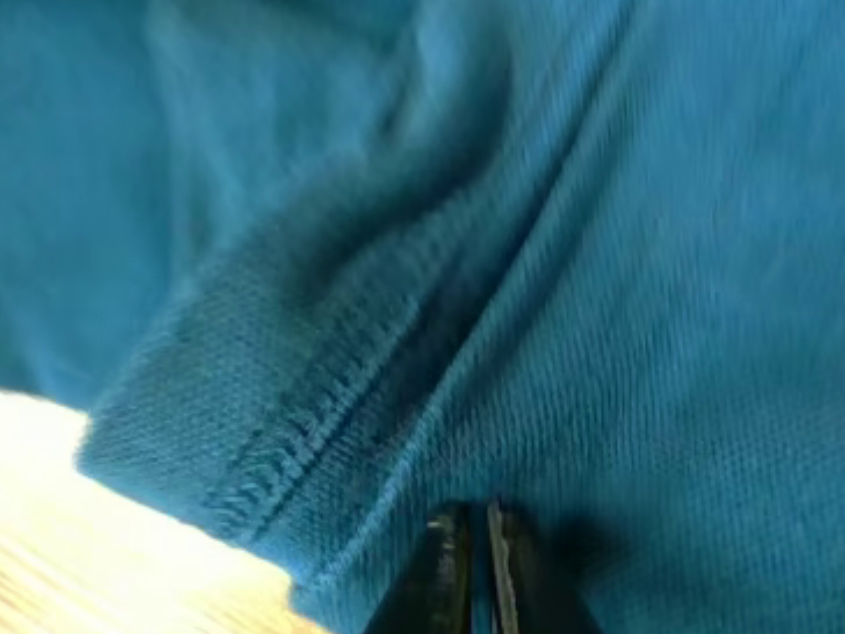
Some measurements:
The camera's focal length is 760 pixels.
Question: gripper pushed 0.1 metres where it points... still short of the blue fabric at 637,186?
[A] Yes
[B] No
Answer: [B]

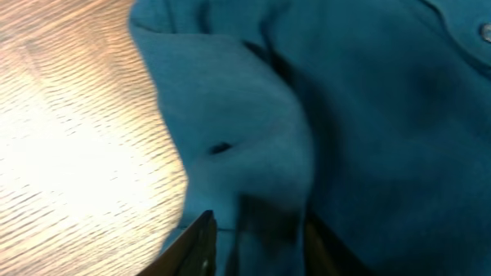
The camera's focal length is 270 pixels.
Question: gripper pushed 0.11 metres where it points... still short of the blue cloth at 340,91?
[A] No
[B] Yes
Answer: [A]

